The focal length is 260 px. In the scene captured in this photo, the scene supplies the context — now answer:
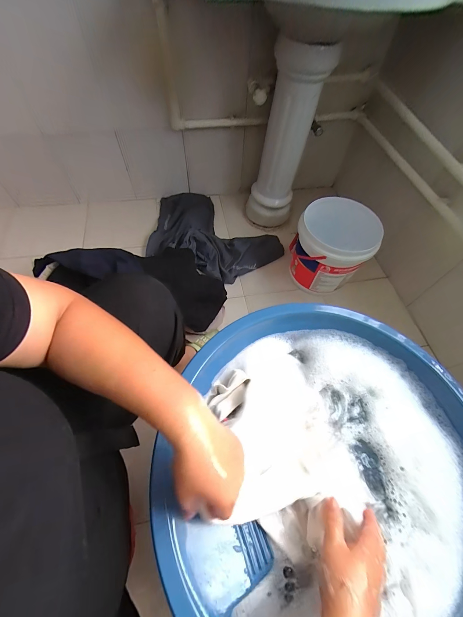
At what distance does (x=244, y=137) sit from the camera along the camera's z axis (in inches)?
41.47

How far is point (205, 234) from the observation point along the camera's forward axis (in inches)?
40.41

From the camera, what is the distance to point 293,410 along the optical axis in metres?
0.419

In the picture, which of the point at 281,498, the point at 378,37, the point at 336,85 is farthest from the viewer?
the point at 336,85

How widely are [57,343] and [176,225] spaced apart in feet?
3.111

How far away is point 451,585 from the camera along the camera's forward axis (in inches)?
12.90

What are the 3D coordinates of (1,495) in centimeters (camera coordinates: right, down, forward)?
(-15.0, 12.2, 17.0)

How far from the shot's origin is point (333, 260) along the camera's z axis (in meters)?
0.820

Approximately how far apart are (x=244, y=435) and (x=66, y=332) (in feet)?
0.855

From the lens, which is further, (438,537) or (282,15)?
(282,15)

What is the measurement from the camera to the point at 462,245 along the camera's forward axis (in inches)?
29.94

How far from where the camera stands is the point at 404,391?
44.9 centimetres

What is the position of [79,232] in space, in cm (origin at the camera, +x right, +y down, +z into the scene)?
(-79.1, -39.8, 135.9)

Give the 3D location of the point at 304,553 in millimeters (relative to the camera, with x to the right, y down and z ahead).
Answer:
(95, 320, 340)

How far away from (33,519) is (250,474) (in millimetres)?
238

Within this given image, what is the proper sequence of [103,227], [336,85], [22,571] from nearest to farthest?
[22,571]
[336,85]
[103,227]

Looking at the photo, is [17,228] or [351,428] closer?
[351,428]

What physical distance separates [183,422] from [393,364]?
40.6 centimetres

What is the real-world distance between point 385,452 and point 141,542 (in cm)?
58.3

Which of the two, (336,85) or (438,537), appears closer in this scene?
(438,537)

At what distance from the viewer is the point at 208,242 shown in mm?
1017

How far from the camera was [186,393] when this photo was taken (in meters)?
0.277

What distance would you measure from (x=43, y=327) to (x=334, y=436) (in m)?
0.429
